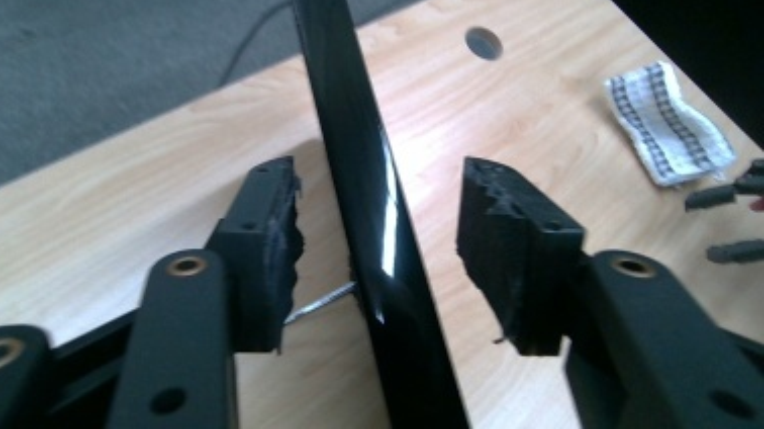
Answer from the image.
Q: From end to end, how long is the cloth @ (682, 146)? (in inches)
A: 5.4 inches
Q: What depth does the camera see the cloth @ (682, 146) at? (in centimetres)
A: 48.4 centimetres
